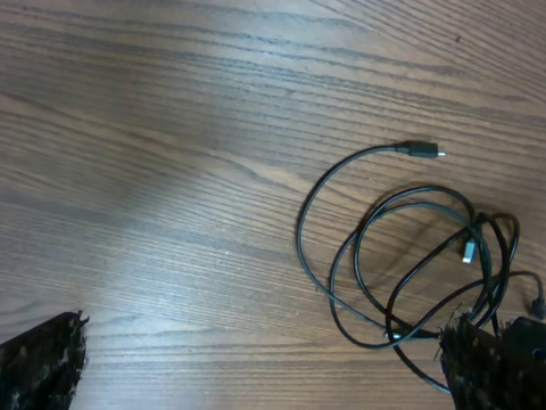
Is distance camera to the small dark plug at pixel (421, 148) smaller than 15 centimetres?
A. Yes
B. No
B
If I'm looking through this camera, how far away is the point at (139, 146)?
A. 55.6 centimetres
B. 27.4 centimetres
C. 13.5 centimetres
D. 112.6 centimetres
B
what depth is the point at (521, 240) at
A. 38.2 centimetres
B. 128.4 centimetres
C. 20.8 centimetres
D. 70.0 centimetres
A
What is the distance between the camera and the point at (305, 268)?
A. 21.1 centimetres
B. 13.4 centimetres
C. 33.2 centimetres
C
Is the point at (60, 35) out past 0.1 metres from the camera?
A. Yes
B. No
A
